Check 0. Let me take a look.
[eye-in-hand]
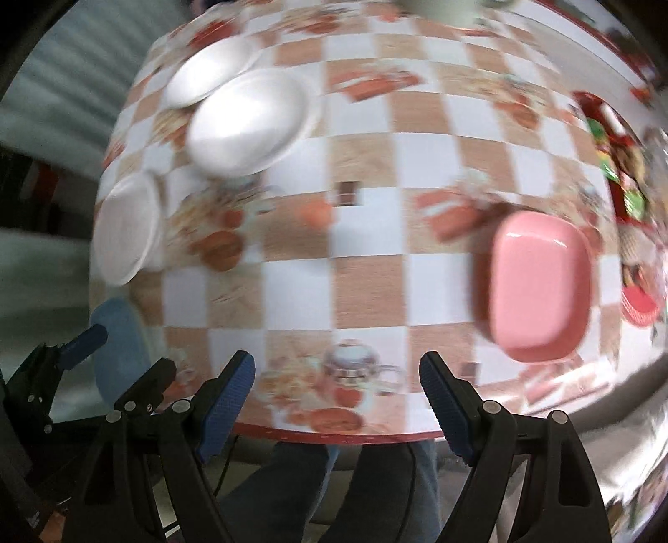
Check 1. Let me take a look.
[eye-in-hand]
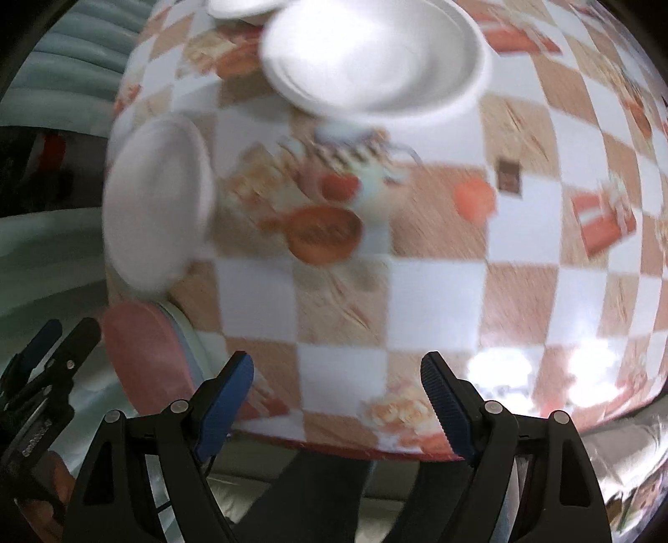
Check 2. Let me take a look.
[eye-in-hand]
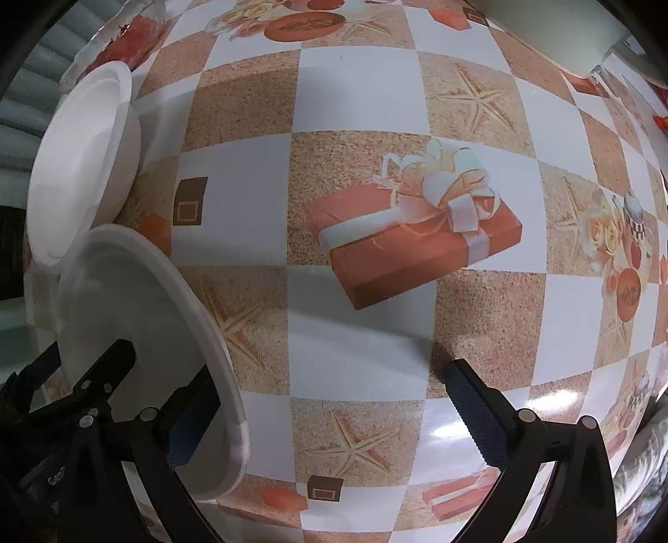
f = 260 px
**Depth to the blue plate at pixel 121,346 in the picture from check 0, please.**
0.227 meters

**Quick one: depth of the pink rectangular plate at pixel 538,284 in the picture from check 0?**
0.191 meters

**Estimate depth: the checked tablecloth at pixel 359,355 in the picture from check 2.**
0.119 meters

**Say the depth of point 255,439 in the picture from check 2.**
0.128 meters

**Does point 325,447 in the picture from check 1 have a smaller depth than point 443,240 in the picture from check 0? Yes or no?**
no

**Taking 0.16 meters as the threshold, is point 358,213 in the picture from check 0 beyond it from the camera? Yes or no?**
yes

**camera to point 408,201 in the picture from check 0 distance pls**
0.211 meters

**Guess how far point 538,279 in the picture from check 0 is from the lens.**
0.191 meters

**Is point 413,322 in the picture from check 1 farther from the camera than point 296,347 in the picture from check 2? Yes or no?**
yes

